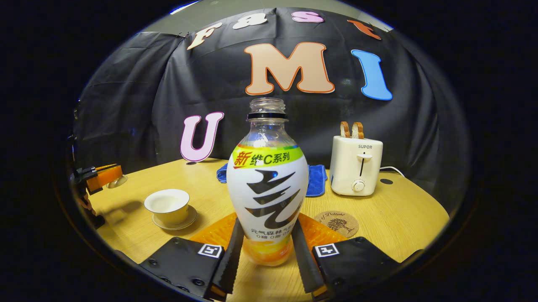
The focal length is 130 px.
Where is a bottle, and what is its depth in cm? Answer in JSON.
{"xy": [267, 167], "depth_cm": 8.7}
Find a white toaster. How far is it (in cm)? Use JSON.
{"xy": [355, 156], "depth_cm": 32.8}
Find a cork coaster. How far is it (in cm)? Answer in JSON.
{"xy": [338, 220], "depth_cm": 24.6}
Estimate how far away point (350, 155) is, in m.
0.340
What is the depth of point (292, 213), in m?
0.099
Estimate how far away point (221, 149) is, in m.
0.813
